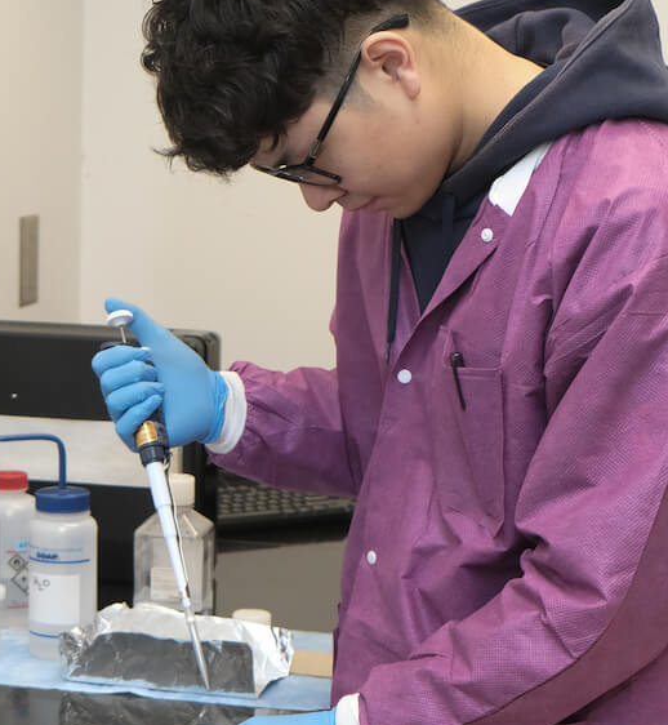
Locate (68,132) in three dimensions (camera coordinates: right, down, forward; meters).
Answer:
(-0.47, -0.41, 2.28)

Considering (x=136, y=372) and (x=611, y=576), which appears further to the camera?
(x=136, y=372)

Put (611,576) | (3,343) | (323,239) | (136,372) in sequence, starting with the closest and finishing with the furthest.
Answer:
1. (611,576)
2. (136,372)
3. (3,343)
4. (323,239)

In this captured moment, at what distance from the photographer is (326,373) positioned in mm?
1385

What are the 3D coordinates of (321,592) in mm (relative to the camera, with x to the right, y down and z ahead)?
(-15, 283, 1567)

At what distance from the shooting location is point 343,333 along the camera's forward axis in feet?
4.23

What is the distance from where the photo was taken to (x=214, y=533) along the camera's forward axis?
1.66 metres

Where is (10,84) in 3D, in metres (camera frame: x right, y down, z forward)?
(-0.51, -0.44, 2.04)

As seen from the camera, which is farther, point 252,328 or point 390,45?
point 252,328

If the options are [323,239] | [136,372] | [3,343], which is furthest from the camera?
[323,239]

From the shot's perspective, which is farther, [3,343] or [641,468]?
[3,343]

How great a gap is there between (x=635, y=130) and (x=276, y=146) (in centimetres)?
29

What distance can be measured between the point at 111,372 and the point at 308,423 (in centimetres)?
22

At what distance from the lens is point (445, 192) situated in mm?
1103

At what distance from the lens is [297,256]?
230cm

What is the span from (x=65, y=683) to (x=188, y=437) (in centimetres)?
27

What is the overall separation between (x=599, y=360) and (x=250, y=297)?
1.45m

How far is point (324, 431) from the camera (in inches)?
52.5

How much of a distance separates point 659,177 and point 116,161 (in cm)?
154

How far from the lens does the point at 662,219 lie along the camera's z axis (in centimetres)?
93

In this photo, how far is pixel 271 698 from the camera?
1.21m

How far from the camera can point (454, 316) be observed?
1.05m

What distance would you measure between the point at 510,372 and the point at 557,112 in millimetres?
206
